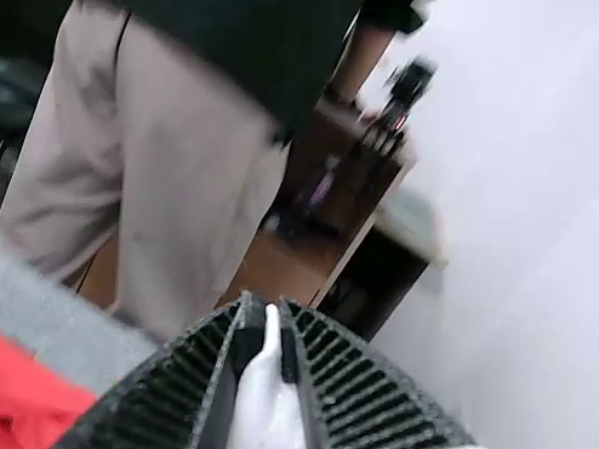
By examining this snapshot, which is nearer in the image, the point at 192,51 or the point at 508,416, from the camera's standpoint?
the point at 192,51

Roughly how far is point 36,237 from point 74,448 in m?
0.859

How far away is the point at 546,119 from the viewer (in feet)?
4.162

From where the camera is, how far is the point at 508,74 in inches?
51.07

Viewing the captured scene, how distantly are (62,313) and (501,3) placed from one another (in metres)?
1.140

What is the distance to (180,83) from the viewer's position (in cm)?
64.6

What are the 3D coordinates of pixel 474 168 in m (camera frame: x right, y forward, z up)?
(0.435, 1.377, 0.140)

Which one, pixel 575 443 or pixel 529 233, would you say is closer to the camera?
pixel 575 443

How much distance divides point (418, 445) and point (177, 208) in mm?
677

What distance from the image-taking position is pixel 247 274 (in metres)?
1.087

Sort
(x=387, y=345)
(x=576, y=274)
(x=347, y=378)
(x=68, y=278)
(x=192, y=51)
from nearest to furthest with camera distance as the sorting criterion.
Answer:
(x=347, y=378), (x=192, y=51), (x=68, y=278), (x=576, y=274), (x=387, y=345)

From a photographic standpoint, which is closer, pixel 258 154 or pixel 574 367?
pixel 258 154

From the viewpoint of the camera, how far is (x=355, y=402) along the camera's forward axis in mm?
95

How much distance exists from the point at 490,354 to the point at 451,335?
11.1 centimetres

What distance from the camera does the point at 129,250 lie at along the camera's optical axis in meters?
0.792

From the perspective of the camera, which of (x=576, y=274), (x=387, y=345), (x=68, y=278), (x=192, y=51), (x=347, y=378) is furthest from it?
(x=387, y=345)

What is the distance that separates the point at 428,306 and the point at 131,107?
3.400 feet

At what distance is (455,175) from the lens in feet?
4.607

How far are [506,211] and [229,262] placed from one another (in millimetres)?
801

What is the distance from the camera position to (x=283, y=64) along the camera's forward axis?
25.50 inches

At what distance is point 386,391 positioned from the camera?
9.6 centimetres

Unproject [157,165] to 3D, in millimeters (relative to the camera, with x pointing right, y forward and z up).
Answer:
(-182, 701, 75)

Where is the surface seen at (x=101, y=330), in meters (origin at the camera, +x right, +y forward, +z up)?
(-0.224, 0.626, -0.120)
